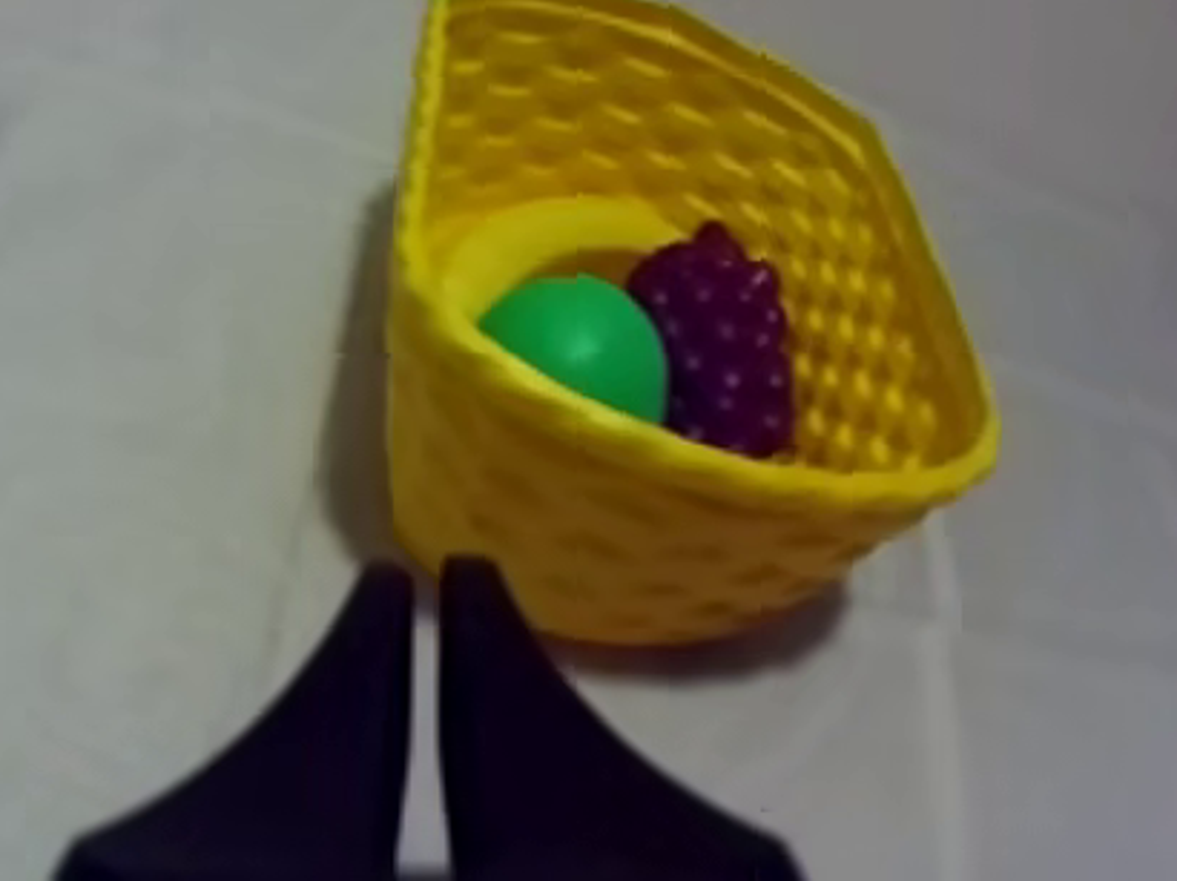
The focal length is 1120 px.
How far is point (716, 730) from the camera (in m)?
0.310
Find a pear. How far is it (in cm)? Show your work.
Location: (575, 342)
Edges: (508, 290), (666, 378)
Span in the image = √((666 - 508)² + (378 - 290)²) = 181 px
Real span ≈ 5.6 cm
Distance = focal length × real span / span in the image = 1120 × 5.6 / 181 = 34.7 cm
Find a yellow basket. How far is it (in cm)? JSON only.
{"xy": [681, 520], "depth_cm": 25.1}
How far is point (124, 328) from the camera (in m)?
0.349
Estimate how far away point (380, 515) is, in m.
0.330
